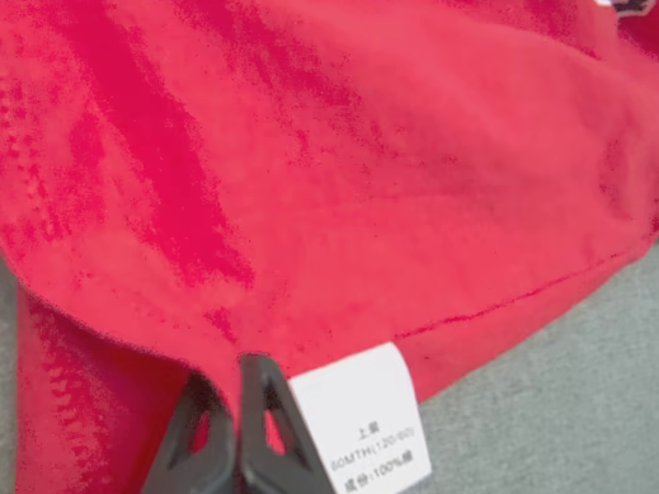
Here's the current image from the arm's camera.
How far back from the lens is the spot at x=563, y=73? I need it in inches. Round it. About 8 inches.
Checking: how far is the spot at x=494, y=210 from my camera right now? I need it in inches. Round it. Depth: 7 inches.
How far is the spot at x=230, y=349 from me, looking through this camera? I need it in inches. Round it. 4 inches.
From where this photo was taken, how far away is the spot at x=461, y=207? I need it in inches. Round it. Roughly 7 inches.
